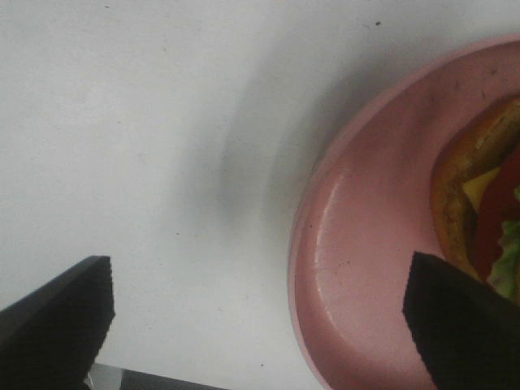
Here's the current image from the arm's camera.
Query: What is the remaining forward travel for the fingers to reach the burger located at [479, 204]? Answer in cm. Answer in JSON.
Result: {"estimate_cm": 4.5}
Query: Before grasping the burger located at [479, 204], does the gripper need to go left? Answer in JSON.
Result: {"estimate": false}
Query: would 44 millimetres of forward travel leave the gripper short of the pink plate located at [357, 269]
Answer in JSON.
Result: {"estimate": true}
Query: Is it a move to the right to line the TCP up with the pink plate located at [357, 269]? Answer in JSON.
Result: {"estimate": true}
